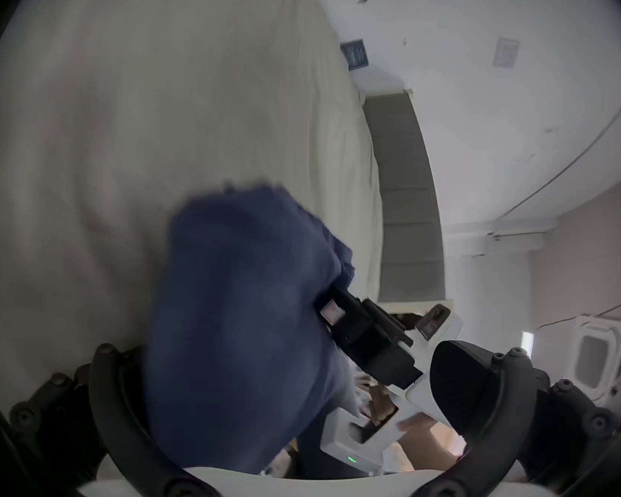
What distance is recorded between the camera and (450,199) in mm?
2546

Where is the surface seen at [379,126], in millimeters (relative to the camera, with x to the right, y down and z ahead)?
(349, -618, 942)

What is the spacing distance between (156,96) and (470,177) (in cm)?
272.4

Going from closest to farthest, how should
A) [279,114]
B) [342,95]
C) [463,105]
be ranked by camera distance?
[279,114], [342,95], [463,105]

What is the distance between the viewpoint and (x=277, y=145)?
0.16 metres

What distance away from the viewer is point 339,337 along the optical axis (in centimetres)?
18.4

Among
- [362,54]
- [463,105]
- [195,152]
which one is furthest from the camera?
[463,105]

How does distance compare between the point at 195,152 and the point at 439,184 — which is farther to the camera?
the point at 439,184

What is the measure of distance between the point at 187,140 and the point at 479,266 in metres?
4.38

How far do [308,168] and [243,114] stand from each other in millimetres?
122

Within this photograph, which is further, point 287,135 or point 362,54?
point 362,54

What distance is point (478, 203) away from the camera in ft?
8.54

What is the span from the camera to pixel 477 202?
2.57 metres

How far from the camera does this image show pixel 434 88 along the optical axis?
92.0cm

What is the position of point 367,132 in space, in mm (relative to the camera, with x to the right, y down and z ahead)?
(266, -538, 879)

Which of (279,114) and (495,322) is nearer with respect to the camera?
(279,114)

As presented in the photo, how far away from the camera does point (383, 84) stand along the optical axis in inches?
38.10

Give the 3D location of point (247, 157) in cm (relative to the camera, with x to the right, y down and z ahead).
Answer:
(-4.1, -5.9, 12.8)

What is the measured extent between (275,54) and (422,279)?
85.3cm

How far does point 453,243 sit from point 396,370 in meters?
4.05

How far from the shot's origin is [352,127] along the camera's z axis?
0.53 metres

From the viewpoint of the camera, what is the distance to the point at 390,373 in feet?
0.56

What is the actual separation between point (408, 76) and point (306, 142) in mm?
1217
